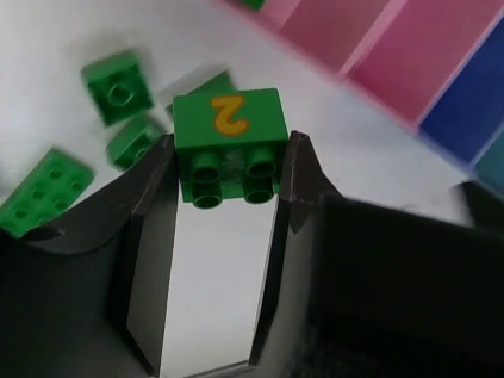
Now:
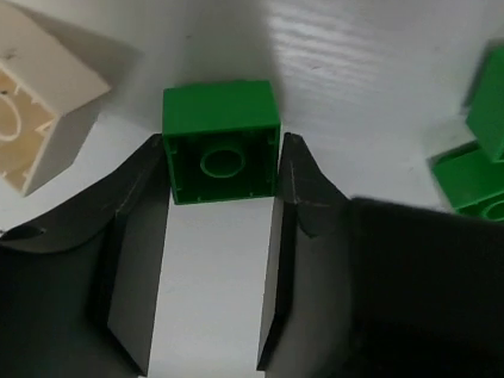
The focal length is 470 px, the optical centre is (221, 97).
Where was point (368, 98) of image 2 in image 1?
[34, 119]
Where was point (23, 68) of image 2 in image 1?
out of view
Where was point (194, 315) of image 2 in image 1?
hidden
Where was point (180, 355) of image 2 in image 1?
hidden
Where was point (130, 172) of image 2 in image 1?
on the gripper
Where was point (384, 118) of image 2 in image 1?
[54, 127]
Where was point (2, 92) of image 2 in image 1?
out of view
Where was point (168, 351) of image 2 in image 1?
hidden
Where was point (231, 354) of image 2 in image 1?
hidden
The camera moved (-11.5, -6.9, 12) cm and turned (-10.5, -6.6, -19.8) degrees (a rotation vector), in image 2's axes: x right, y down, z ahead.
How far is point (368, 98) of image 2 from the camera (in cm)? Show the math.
Match in image 1: (34, 119)
Lens distortion: small
With the camera's turn undone = (34, 119) rotated by (10.5, 6.6, 19.8) degrees = (108, -20)
Shift in x = 108 - 368 = -260 px
Pixels from centre = 108 - 221 = -113 px
Depth = (focal length · move right - pixels from centre · move ahead) / shift = (470 · (-11.5) - (-113) · 12) / (-260) = (-5405 - (-1356)) / (-260) = -4049 / (-260) = 15.6 cm
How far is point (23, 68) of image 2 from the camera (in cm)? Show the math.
Match in image 1: out of view, so can't triangulate
Depth ≈ 10.9 cm
